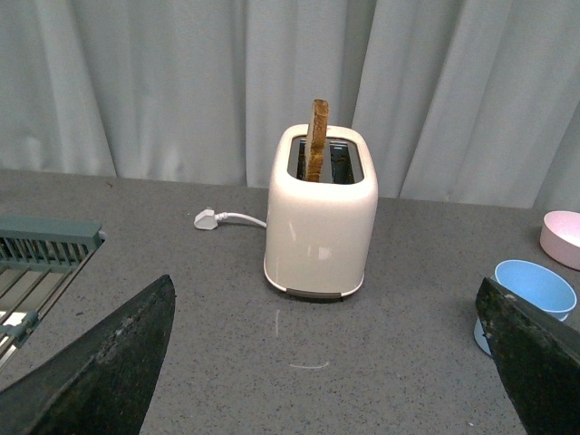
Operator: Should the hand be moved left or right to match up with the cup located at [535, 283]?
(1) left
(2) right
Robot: 2
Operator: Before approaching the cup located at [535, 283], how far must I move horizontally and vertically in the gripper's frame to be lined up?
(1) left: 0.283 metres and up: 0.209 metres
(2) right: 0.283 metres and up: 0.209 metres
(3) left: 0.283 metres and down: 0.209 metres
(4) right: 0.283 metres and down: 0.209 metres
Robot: 4
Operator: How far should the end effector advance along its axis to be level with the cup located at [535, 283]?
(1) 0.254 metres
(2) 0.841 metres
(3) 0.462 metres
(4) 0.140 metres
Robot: 1
